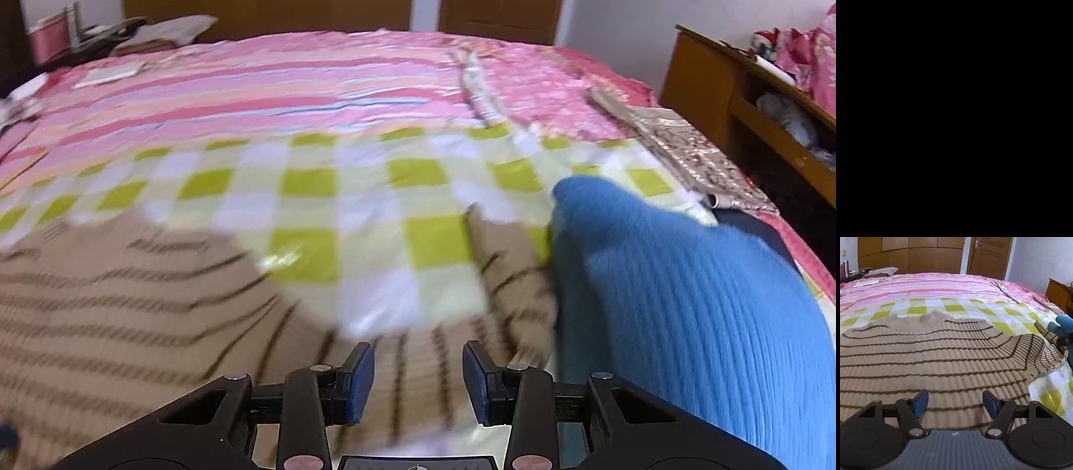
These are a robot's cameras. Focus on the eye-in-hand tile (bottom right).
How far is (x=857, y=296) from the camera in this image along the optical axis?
531 mm

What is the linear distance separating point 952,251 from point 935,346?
6.920 feet

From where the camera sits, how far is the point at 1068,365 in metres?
0.262

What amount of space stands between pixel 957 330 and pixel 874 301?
1.372 feet

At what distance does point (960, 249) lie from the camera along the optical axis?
164.0cm

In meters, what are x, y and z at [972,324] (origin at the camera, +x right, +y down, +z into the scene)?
(0.037, -0.066, 0.301)

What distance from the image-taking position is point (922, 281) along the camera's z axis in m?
0.674

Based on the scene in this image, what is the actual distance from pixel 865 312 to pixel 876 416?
0.430 metres

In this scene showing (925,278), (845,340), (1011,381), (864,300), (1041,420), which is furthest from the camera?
(925,278)

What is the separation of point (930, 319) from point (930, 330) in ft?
0.115

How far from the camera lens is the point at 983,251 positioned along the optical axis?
2078 millimetres

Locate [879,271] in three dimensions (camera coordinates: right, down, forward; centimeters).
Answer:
(-78.1, -86.3, 101.4)

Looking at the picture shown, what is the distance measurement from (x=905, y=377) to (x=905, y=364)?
26 mm

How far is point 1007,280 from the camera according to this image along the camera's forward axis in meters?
2.615

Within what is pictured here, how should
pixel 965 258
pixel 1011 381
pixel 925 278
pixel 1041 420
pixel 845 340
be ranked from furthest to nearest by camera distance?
pixel 965 258, pixel 925 278, pixel 845 340, pixel 1011 381, pixel 1041 420

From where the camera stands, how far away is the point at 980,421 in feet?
0.492

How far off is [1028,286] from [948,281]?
6.850 ft

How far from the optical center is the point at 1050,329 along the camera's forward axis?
0.384 m

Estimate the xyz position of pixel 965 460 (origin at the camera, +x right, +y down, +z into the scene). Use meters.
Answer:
(0.004, 0.042, 0.040)

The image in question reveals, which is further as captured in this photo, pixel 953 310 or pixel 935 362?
pixel 953 310

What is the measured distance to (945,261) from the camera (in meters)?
1.723

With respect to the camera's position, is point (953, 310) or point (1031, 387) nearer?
point (1031, 387)
